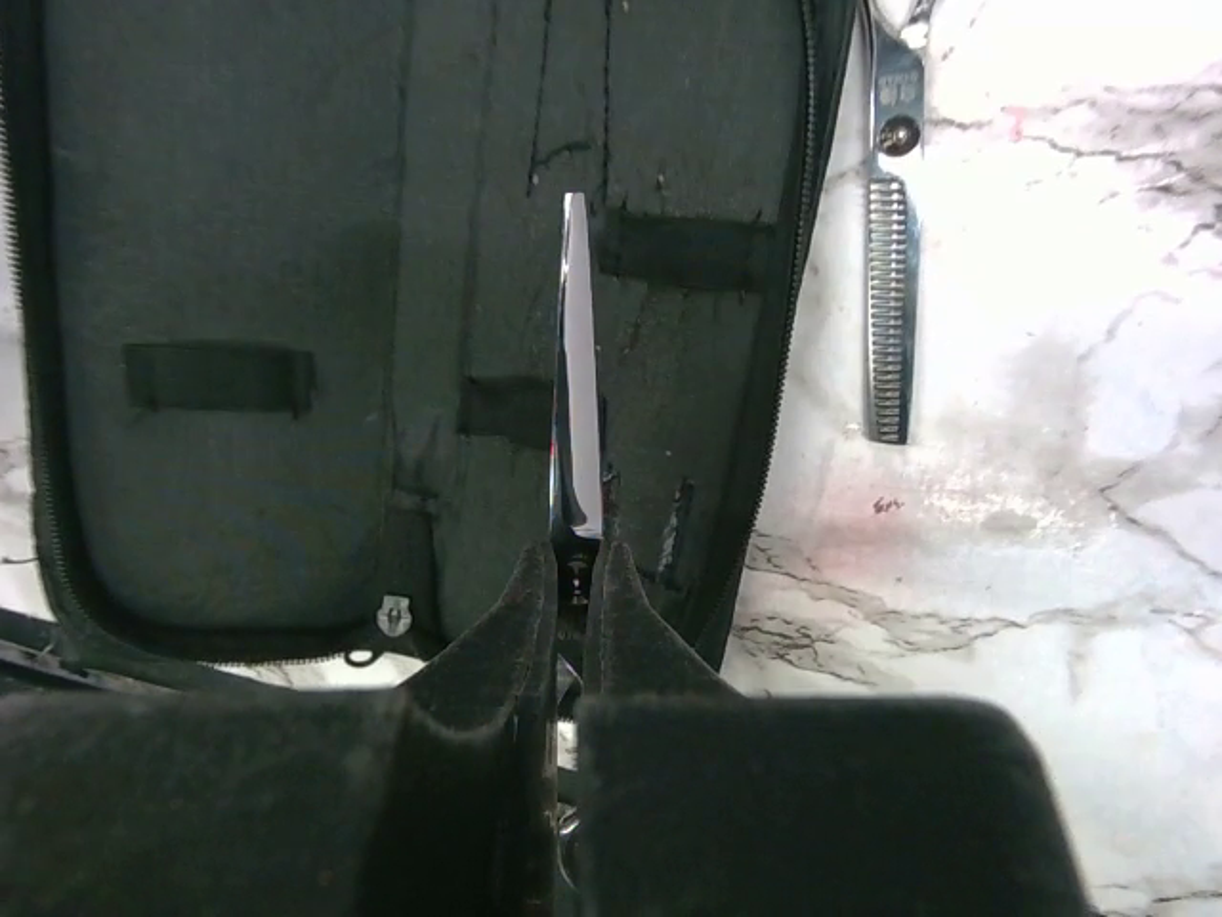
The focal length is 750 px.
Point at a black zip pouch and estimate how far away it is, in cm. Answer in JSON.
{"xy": [287, 209], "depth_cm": 19.4}
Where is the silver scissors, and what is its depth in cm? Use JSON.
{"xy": [898, 48], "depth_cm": 16.7}
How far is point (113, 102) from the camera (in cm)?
17.3
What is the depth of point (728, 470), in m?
0.19
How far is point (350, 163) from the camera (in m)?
0.20
